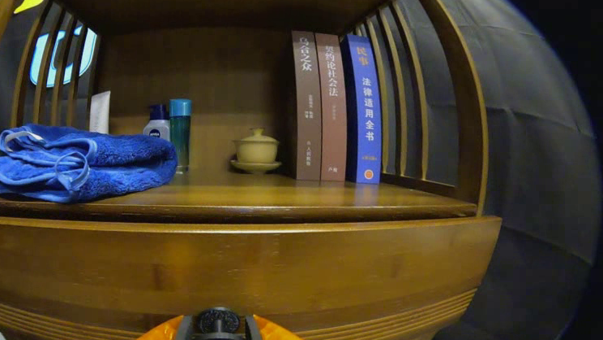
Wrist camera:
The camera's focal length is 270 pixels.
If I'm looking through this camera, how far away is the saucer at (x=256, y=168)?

16.5 in

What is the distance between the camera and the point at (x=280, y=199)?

8.0 in

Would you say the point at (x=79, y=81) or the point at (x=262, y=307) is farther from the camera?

the point at (x=79, y=81)

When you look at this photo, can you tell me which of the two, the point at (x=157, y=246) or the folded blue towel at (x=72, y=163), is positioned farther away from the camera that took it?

the folded blue towel at (x=72, y=163)

